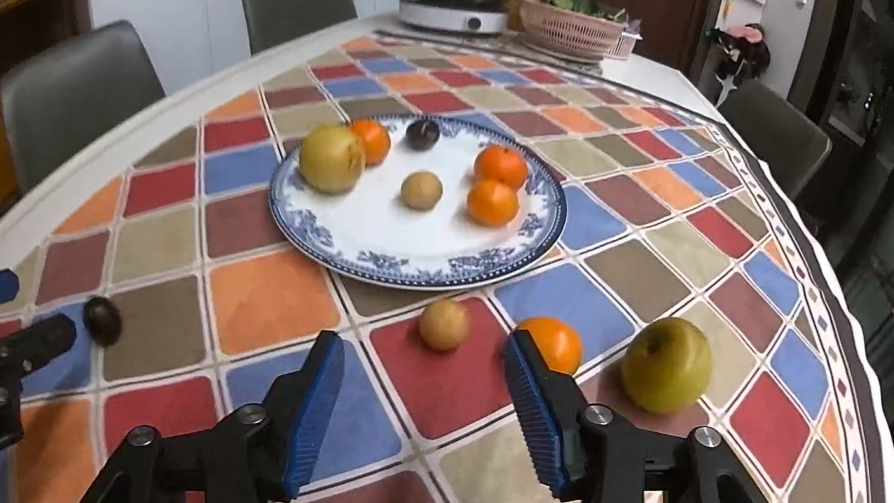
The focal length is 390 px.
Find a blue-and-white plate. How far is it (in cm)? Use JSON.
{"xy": [412, 269], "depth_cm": 22.0}
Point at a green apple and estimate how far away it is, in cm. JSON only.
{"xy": [666, 365], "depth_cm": 14.9}
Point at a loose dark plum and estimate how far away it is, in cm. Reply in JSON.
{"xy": [102, 320], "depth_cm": 15.8}
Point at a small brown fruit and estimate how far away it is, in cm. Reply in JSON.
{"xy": [421, 189], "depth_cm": 26.4}
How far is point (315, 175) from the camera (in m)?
0.262
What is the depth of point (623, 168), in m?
0.366
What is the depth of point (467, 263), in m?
0.229
